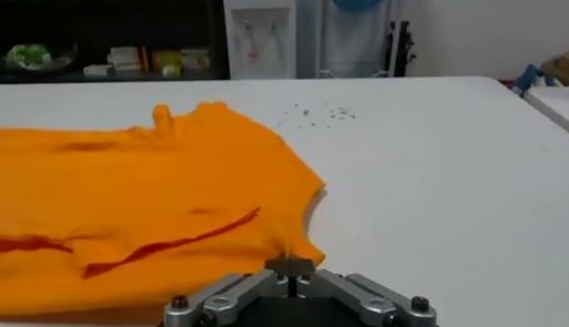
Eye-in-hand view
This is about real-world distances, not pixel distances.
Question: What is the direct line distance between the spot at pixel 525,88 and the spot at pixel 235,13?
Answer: About 1366mm.

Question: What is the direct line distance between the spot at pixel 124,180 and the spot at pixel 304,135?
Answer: About 235mm.

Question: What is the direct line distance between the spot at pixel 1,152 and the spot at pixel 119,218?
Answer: About 247mm.

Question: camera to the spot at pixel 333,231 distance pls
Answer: About 341mm.

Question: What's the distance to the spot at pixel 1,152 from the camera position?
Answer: About 457mm.

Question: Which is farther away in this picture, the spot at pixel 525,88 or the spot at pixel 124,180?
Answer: The spot at pixel 525,88.

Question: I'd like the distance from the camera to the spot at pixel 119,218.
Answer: About 343mm.

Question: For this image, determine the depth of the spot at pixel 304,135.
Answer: About 500mm.

